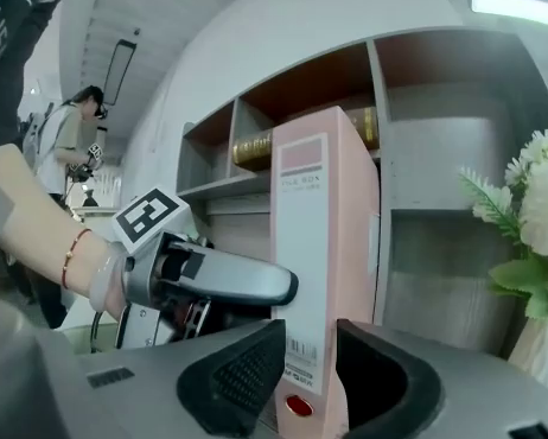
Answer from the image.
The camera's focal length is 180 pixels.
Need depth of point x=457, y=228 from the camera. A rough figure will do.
21 cm.
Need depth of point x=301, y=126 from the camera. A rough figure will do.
12 cm.
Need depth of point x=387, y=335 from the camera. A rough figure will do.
7 cm.
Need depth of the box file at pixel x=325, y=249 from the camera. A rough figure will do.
10 cm.
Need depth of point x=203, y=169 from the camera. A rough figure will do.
66 cm.
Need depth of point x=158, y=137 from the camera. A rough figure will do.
138 cm.
